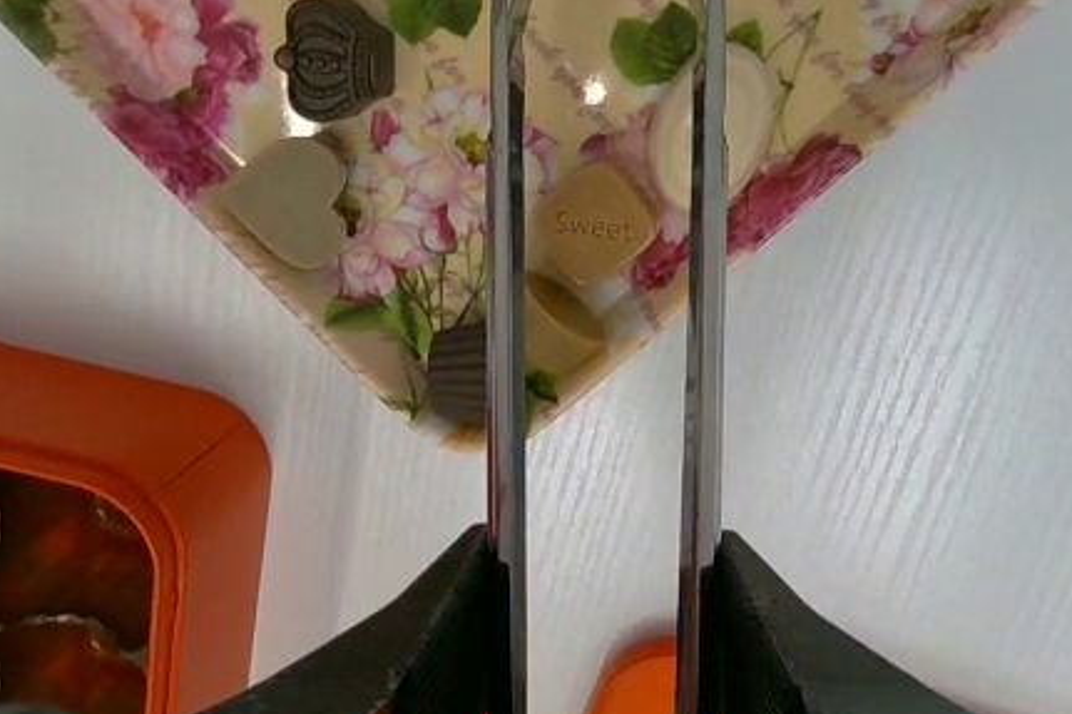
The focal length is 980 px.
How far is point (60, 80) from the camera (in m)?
0.213
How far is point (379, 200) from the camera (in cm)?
23.3
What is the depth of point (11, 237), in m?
0.243
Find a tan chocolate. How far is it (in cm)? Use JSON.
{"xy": [598, 220], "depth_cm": 22.3}
